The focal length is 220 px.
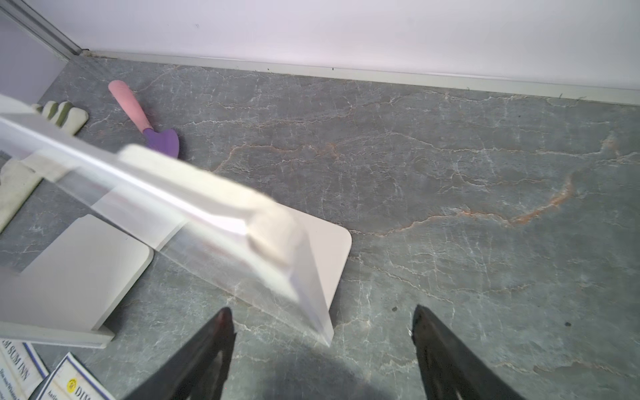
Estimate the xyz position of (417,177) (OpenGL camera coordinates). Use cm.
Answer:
(11.1, 1.8, -26.0)

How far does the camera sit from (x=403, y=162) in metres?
0.270

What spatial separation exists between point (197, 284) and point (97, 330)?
0.365ft

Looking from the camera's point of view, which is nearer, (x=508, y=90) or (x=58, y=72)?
(x=508, y=90)

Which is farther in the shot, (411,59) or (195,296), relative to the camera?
(411,59)

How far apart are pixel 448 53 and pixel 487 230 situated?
0.668 ft

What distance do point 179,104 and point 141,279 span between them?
0.257 meters

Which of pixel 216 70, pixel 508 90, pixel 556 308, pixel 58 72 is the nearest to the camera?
pixel 556 308

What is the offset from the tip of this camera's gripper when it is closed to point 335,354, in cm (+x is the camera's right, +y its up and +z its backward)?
(1.3, -9.3, -12.1)

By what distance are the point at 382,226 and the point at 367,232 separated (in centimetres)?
1.8

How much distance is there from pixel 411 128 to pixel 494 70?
4.70 inches

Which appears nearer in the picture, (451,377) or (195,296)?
(451,377)

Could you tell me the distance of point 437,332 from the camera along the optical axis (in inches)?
3.05

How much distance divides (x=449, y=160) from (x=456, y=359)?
9.32 inches

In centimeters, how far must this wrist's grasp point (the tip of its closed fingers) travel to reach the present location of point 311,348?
15.6

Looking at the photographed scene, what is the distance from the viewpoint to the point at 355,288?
23.3 centimetres

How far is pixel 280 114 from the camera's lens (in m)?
0.328

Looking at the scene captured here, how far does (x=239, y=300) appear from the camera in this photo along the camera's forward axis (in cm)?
24.9

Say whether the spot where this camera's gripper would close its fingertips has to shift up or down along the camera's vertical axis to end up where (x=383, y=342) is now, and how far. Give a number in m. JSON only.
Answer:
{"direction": "down", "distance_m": 0.081}

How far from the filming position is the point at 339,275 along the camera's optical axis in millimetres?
236

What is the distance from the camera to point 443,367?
7.4 cm

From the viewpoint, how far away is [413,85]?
304 millimetres

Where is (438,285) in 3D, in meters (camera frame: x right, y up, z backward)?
(0.115, -0.084, -0.220)

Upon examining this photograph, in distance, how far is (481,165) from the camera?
0.252 metres

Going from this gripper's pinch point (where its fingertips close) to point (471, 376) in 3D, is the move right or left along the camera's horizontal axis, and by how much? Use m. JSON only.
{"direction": "right", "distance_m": 0.040}

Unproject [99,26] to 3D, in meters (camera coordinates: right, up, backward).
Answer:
(-0.424, 0.298, -0.425)

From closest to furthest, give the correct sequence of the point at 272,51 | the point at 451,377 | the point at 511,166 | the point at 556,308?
the point at 451,377 < the point at 556,308 < the point at 511,166 < the point at 272,51
